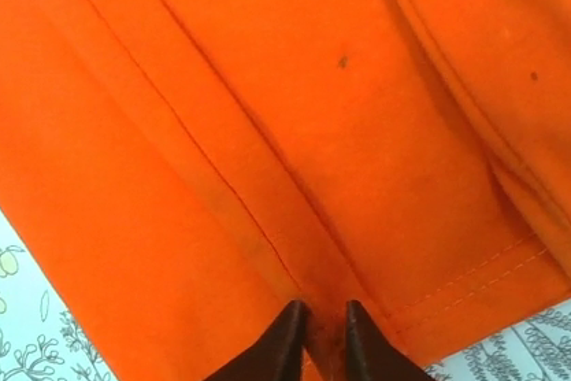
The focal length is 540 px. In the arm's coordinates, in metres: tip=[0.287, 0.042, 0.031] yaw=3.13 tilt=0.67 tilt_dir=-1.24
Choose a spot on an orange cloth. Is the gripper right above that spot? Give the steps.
Orange cloth: pixel (451, 119)
Where the gripper would land: (332, 299)
Error right in the picture ≈ 0.031 m
Error up in the picture ≈ 0.051 m
Picture right, in the arm's axes = (cos(yaw), sin(yaw)) = (cos(3.13), sin(3.13)) = (-1.000, 0.012)
Picture up, in the arm's axes = (-sin(yaw), cos(yaw)) = (-0.012, -1.000)
Move = error right × picture right + error up × picture up = 0.031 × (-1.000, 0.012) + 0.051 × (-0.012, -1.000) = (-0.032, -0.051) m
Target = tip + move = (0.287, 0.042) + (-0.032, -0.051) = (0.255, -0.009) m
Distance to move = √((-0.032)² + (-0.051)²) = 0.060 m
Lined up (within 0.02 m)? 0.060 ≥ 0.02, so no
